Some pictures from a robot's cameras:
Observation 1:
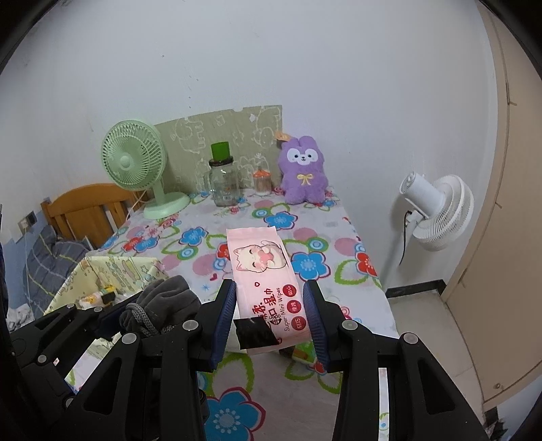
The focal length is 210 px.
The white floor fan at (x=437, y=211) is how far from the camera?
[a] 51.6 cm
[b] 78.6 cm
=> a
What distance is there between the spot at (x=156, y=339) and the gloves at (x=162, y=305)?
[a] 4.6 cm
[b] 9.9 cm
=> a
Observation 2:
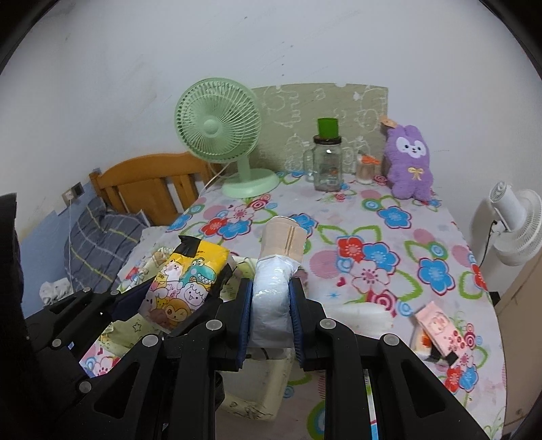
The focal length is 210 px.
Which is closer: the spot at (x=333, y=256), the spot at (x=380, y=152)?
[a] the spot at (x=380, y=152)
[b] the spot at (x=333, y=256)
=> b
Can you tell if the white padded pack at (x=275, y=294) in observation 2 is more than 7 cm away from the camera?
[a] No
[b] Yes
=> b
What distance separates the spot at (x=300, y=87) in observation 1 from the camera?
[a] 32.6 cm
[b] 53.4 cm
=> b
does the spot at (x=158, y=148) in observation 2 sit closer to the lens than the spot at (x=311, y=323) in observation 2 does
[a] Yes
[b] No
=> b
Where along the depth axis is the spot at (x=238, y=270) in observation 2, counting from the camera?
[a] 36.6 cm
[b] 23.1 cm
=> b
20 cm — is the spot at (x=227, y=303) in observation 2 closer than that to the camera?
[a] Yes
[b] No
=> a
